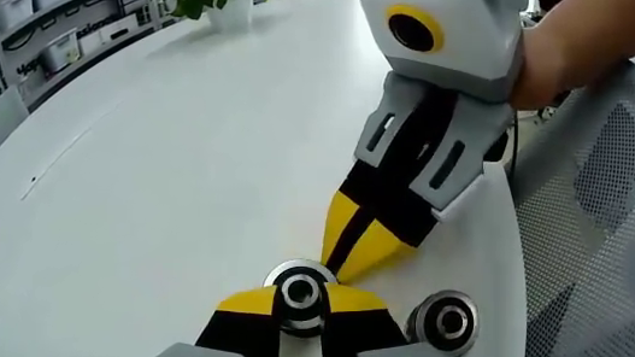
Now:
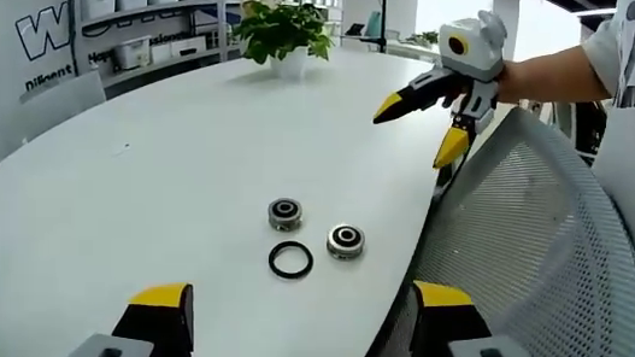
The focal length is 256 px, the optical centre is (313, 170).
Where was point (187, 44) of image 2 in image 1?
[117, 26]
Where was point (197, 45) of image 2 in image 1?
[127, 24]
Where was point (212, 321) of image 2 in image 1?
out of view
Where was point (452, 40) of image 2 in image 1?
moved
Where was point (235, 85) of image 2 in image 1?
[166, 51]
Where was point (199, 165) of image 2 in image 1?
[116, 197]
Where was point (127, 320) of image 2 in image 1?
on the gripper
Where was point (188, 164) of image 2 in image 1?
[101, 197]
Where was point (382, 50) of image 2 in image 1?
out of view
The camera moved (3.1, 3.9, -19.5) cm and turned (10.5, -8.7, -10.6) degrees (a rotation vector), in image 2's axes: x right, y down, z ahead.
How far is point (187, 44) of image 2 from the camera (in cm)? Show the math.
Same point in image 1: (117, 26)
Lens distortion: too large to triangulate
Depth by eye: about 216.4 cm
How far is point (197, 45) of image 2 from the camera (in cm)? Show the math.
Same point in image 1: (127, 24)
Lens distortion: too large to triangulate
Depth by eye: about 225.6 cm
